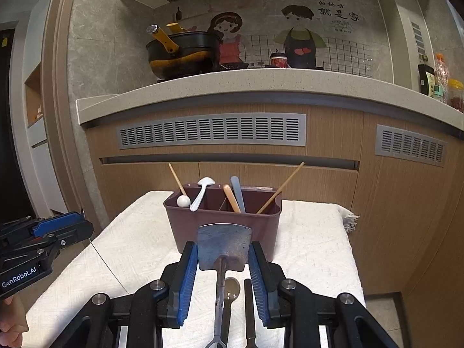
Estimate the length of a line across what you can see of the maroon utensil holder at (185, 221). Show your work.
Actual size: about 17.7 cm
Edge pixels: (167, 215), (277, 226)
Size in pixels = sqrt((277 - 167)^2 + (226 - 215)^2) = 111 px
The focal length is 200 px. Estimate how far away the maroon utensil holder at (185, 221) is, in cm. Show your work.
Depth = focal length * actual size / size in pixels = 200 * 17.7 / 111 = 31.9 cm
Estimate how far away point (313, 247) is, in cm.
34.3
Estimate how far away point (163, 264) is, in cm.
33.4
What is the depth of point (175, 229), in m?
0.334
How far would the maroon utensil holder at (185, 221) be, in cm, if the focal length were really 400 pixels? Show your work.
Depth = focal length * actual size / size in pixels = 400 * 17.7 / 111 = 63.8 cm
